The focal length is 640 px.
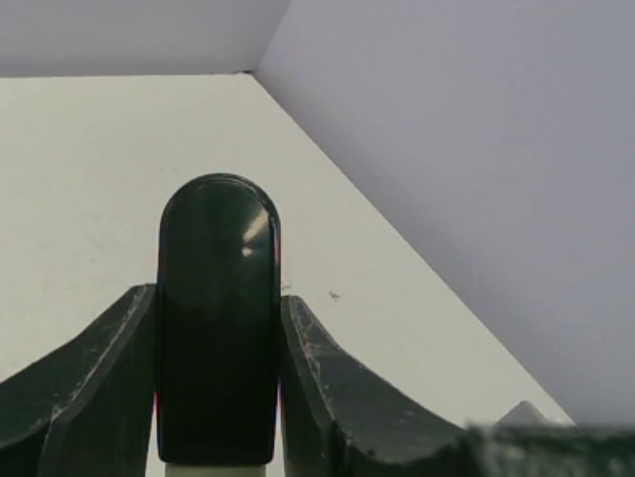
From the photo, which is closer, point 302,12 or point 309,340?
point 309,340

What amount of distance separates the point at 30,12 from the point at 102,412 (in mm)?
690

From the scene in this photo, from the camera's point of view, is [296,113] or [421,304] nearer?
[421,304]

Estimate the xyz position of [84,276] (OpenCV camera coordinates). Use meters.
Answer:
(-0.201, 0.033, 0.536)

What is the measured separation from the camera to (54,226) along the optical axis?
559 millimetres

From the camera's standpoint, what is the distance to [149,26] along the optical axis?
78.3 centimetres

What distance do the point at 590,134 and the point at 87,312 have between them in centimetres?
55.4

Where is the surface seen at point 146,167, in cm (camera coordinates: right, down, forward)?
(-18.7, -7.8, 68.5)

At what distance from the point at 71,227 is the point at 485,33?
1.708 feet

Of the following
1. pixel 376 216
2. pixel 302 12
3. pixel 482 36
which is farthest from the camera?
pixel 302 12

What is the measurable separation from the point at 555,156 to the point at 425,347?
26.1cm

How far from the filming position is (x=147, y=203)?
0.65 metres

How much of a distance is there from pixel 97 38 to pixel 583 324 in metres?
0.66

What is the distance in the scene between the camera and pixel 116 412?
0.08m

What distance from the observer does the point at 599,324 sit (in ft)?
2.48

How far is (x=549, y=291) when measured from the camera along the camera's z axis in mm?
785

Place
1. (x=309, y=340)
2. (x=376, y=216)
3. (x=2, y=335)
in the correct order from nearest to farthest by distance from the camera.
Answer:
1. (x=309, y=340)
2. (x=2, y=335)
3. (x=376, y=216)

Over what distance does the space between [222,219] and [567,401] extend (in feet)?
2.47

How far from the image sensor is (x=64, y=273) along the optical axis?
528 millimetres

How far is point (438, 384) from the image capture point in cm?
67.4

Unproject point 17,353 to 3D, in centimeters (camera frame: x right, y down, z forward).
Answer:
(-22.3, 8.6, 45.5)

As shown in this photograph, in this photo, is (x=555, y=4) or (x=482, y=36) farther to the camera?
(x=482, y=36)

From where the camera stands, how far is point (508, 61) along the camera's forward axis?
76.3 centimetres
